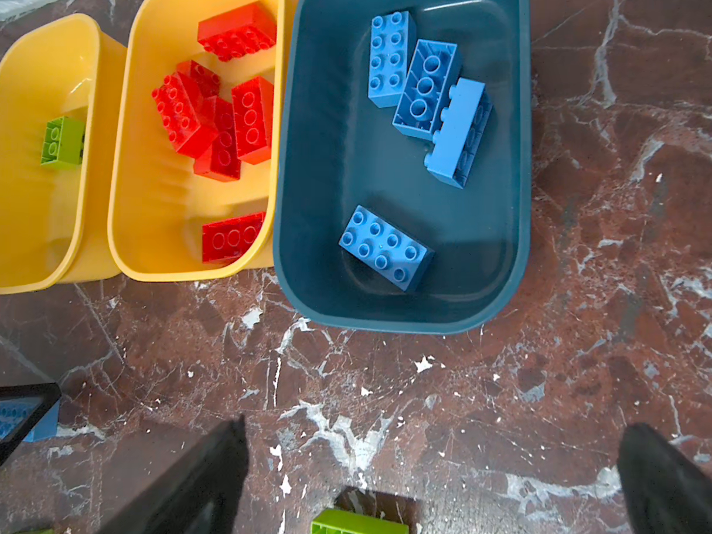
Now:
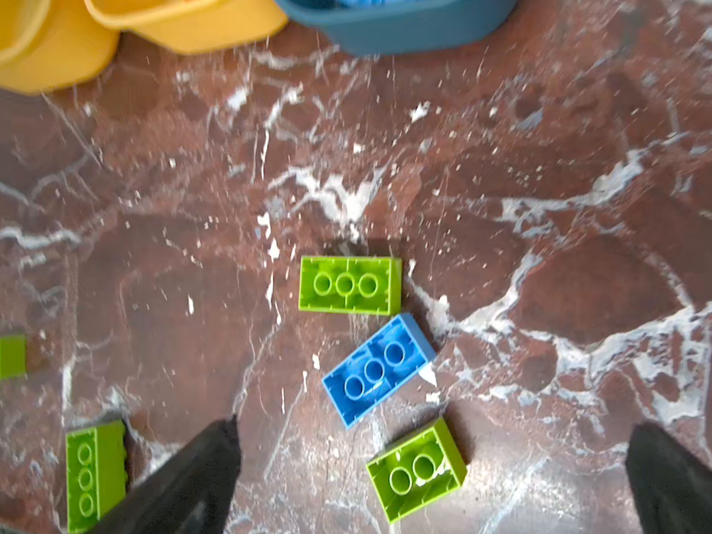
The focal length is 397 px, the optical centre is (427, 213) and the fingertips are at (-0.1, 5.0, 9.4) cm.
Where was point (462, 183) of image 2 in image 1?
[467, 449]
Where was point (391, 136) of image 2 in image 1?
[397, 385]
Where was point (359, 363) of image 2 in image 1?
out of view
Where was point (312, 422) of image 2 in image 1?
out of view
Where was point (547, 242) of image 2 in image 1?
[552, 530]
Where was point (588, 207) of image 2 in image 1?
[593, 499]
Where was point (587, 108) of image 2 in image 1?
[589, 391]
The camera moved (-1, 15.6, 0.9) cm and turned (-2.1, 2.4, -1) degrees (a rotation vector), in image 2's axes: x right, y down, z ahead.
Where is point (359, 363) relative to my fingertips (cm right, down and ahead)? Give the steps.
Match in image 1: out of view, so can't triangulate
Depth by eye: about 25.1 cm
Right of the camera: about -4.3 cm
Down from the camera: about 8.9 cm
From the fingertips = (right, down, depth) - fingertips = (-4.3, 8.9, 25.1) - (-0.1, 5.0, 9.4) = (-4.2, 3.9, 15.7) cm
Between the fingers? no
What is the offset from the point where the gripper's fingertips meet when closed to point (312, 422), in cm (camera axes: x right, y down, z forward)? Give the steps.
Match in image 1: out of view, so can't triangulate
Depth by eye: about 26.8 cm
Right of the camera: about -7.8 cm
Down from the camera: about 13.2 cm
From the fingertips = (right, down, depth) - fingertips = (-7.8, 13.2, 26.8) - (-0.1, 5.0, 9.4) = (-7.7, 8.2, 17.4) cm
Between the fingers? no
